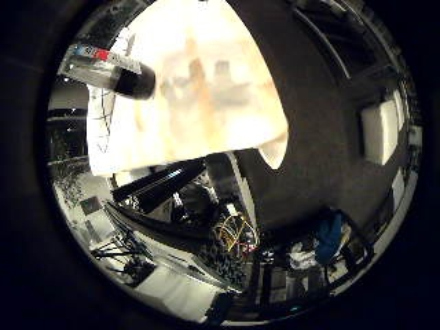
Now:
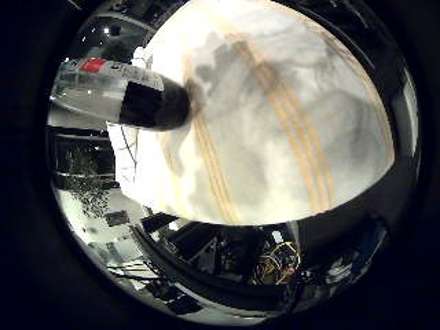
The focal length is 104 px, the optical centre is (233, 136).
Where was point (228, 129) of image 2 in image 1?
[174, 100]
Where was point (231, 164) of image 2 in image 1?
[173, 120]
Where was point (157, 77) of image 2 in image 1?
[138, 65]
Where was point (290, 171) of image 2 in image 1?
[201, 123]
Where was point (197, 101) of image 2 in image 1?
[160, 82]
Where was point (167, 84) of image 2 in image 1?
[143, 70]
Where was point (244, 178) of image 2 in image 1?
[178, 127]
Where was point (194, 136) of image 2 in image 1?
[155, 105]
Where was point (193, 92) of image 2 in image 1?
[158, 76]
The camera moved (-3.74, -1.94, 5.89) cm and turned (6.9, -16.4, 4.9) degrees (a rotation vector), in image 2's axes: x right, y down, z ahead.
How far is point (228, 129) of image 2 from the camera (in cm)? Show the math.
Same point in image 1: (174, 100)
Lens distortion: too large to triangulate
Estimated depth ≈ 7.5 cm
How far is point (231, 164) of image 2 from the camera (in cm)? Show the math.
Same point in image 1: (173, 120)
Lens distortion: too large to triangulate
Estimated depth ≈ 7.2 cm
